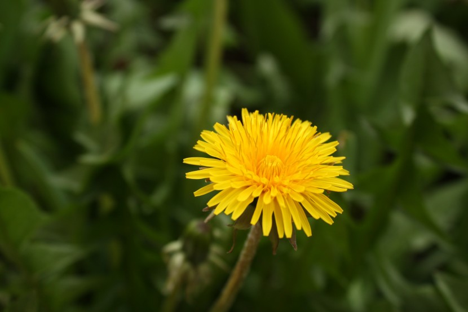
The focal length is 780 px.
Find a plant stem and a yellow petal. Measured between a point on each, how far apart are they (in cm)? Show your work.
Plant stem: pixel (89, 83), depth ≈ 26.4 cm
Yellow petal: pixel (204, 162), depth ≈ 17.8 cm
Gap across the image ≈ 4.9 cm
Depth gap = 26.4 - 17.8 = 8.6 cm
Straight-line distance = √(gap across the image² + depth gap²) = √(4.9² + 8.6²) = 9.9 cm
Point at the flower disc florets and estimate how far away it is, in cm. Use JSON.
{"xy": [270, 171], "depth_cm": 17.8}
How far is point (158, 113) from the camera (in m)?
0.321
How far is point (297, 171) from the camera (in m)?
0.180
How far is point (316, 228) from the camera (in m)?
0.251
